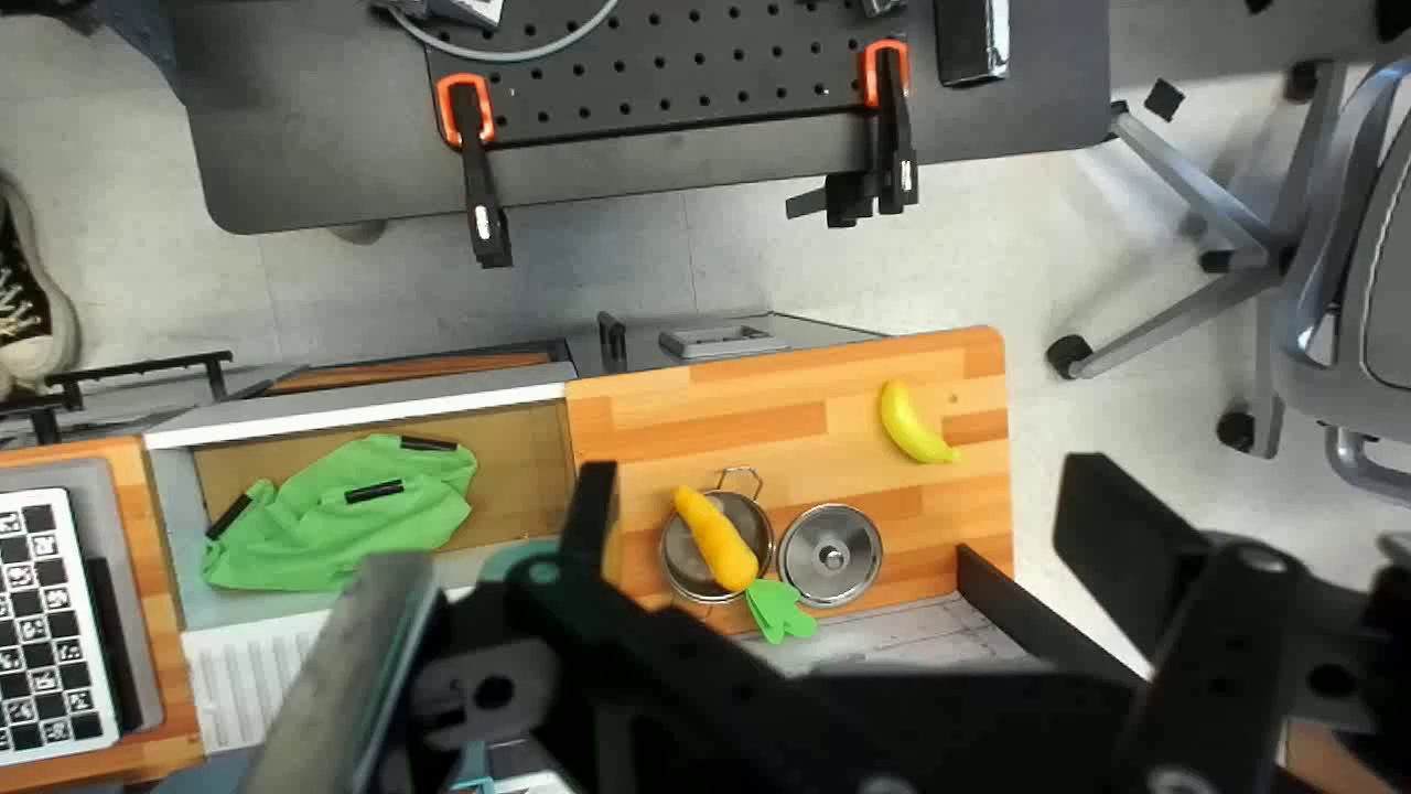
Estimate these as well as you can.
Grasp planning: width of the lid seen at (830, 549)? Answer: 89 millimeters.
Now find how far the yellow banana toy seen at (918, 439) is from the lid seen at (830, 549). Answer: 127 millimeters.
